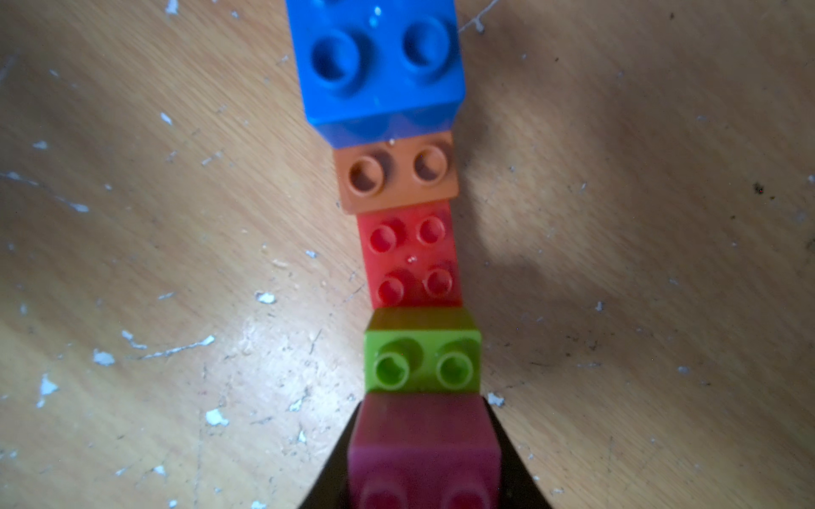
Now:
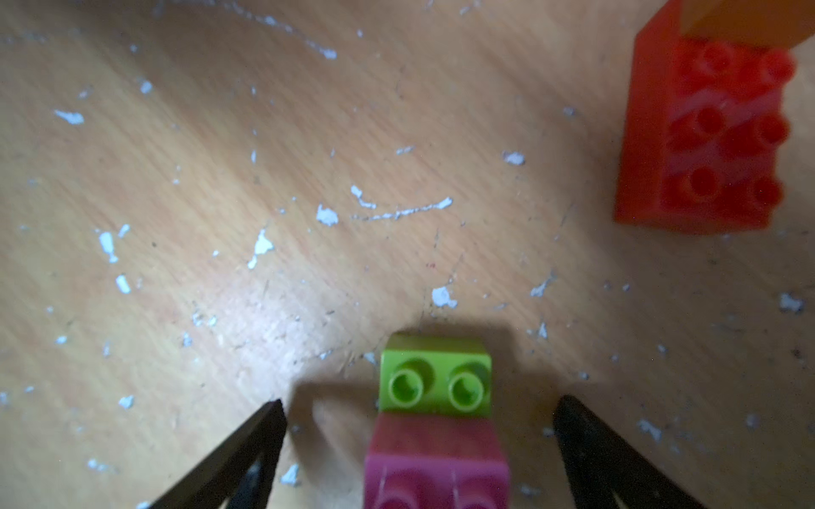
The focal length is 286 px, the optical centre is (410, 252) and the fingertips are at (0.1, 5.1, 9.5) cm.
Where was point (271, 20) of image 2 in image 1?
[15, 176]
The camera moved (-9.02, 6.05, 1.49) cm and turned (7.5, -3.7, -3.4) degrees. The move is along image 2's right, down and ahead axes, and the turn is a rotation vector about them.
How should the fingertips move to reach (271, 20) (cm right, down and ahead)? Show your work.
Same point in image 1: (15, 176)
Lens distortion: small
Corrected for the turn = (15, 176) rotated by (-7.5, 3.7, 3.4) degrees = (78, 199)
Shift in x = 78 − 271 = -193 px
Pixels from centre = 78 − 410 = -332 px
Depth = (focal length × move right − pixels from centre × move ahead) ÷ shift = (286 × (-9.02) − (-332) × 1.49) ÷ (-193) = (-2579.72 − (-494.68)) ÷ (-193) = -2085.04 ÷ (-193) = 10.8 cm
Right of the camera ≈ -5.3 cm
Down from the camera ≈ -8.2 cm
Offset = (right, down, depth) − fingertips = (-5.3, -8.2, 10.8) − (0.1, 5.1, 9.5) = (-5.4, -13.3, 1.3) cm
Between the fingers? no
